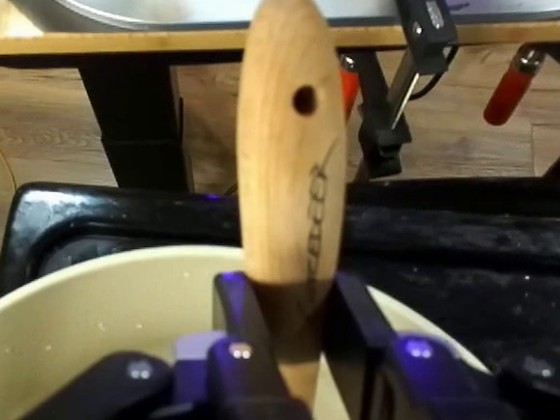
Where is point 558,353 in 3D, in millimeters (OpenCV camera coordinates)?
(130, 69, 357)

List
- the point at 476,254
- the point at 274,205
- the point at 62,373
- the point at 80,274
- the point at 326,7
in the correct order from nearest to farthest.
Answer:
the point at 274,205 → the point at 80,274 → the point at 62,373 → the point at 476,254 → the point at 326,7

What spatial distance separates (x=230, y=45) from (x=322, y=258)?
1.045 feet

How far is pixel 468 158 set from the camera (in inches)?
56.36

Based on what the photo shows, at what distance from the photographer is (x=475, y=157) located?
1433 mm

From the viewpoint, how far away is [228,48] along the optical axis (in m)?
0.462

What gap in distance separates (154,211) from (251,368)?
0.252m

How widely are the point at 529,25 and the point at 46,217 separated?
1.015 ft

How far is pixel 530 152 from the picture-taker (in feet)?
4.736

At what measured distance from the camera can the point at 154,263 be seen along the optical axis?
237 millimetres

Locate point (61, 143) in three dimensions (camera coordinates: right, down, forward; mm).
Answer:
(-446, -138, 1409)

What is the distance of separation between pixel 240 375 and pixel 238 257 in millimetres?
118

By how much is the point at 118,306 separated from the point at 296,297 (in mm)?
110

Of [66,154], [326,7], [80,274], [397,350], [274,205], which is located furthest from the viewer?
[66,154]

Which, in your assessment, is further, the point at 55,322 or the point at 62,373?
the point at 62,373

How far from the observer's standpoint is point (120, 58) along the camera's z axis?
18.54 inches

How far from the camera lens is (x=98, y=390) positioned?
0.112 meters

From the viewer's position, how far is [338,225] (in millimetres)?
166

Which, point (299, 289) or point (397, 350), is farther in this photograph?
point (299, 289)

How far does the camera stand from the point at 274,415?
101 millimetres

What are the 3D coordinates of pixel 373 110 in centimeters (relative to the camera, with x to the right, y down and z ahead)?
(6.2, -6.8, 51.1)

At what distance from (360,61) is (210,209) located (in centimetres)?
21.9

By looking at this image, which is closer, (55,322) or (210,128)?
(55,322)
